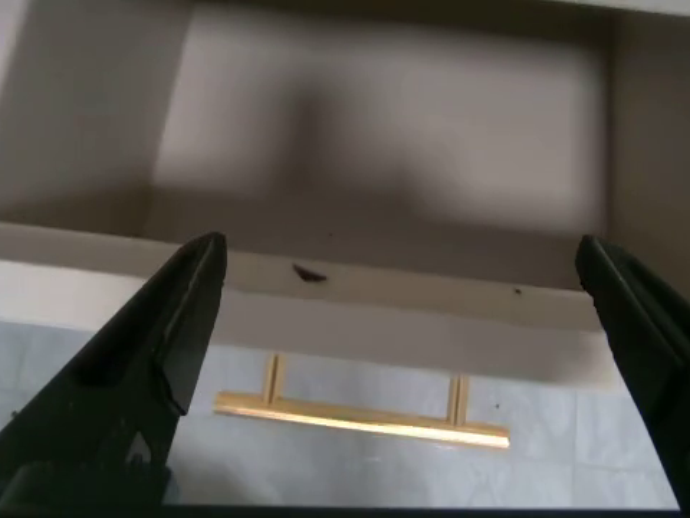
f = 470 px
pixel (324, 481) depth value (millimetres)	637
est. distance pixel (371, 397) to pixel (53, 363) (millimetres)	452
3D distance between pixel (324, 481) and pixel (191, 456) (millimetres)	181
